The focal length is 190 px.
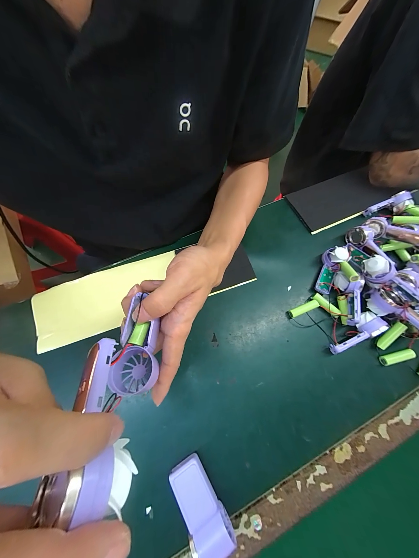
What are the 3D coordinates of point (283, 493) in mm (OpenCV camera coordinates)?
(96, 278, 251)

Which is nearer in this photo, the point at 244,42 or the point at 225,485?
the point at 244,42

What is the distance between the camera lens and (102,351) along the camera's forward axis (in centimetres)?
12.9

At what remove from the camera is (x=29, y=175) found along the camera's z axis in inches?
8.49

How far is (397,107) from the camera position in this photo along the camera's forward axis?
0.342 metres

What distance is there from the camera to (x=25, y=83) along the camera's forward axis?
0.154m

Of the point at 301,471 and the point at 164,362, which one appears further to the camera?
the point at 301,471

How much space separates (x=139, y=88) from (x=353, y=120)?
1.413 feet

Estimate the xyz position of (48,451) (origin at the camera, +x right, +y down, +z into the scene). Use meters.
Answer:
(-0.058, 0.062, 0.070)

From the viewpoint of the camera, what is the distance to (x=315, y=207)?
0.565 meters

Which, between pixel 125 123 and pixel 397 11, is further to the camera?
pixel 397 11

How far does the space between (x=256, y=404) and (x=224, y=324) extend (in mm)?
124

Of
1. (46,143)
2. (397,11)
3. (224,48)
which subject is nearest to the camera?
(224,48)

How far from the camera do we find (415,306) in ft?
0.942

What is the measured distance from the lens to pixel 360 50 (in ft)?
1.248

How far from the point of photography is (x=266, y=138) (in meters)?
0.273

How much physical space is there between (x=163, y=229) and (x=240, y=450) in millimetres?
353

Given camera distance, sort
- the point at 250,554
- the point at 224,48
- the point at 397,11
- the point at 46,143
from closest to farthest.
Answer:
the point at 224,48 → the point at 46,143 → the point at 250,554 → the point at 397,11

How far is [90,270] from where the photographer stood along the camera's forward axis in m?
0.439

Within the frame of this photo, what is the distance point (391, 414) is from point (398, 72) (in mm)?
546

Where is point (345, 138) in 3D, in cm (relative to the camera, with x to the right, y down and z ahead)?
(27.8, -28.7, 39.6)

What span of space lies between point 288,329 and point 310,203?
43.0 cm

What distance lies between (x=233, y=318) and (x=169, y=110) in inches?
11.06
